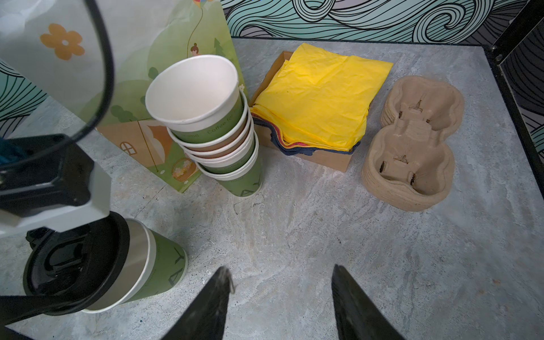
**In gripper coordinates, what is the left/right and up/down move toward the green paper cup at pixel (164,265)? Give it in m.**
left by 0.142 m, down by 0.119 m

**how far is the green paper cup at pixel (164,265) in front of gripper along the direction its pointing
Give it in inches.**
3.9 in

